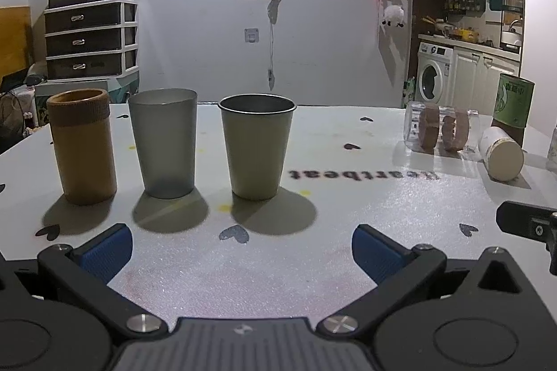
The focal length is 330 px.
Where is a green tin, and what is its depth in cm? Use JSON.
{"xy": [514, 98], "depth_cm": 42.4}
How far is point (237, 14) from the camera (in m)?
1.233
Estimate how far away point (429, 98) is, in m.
2.791
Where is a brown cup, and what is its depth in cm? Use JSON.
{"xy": [80, 112], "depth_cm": 31.2}
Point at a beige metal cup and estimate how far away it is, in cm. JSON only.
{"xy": [256, 120], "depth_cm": 32.3}
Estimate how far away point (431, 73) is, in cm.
273.6
